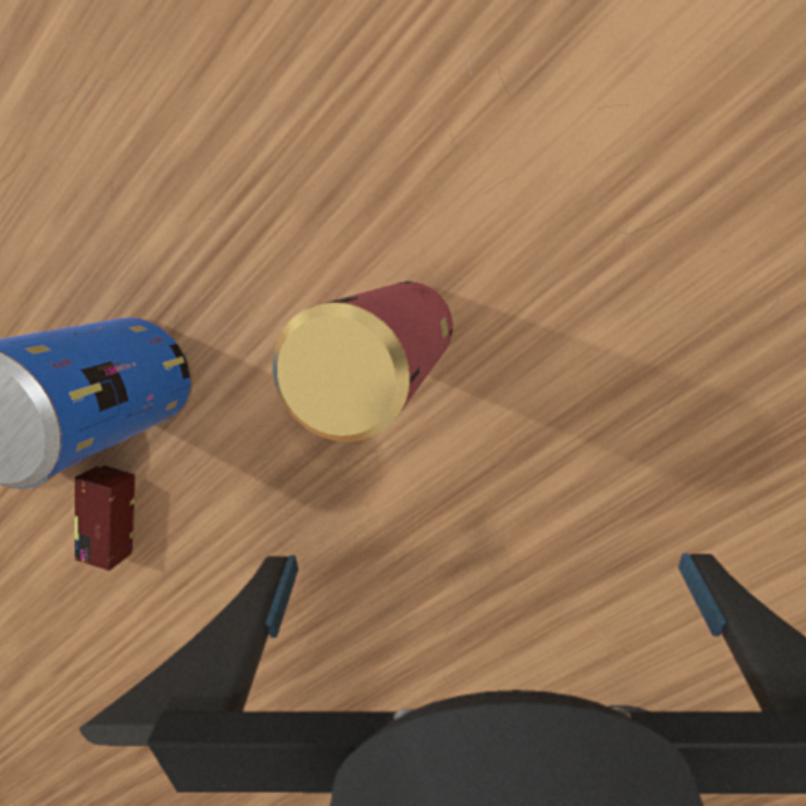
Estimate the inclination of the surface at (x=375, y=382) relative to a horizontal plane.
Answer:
0 deg
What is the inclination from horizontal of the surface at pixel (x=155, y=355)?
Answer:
90 deg
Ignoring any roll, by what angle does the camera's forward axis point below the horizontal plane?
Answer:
68 deg
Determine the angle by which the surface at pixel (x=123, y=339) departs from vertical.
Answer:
0 deg
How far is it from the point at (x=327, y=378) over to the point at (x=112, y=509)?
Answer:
277 mm
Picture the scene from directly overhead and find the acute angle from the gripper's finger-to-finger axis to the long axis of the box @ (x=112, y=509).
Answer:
76 deg
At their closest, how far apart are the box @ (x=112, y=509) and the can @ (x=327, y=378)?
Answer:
216 mm
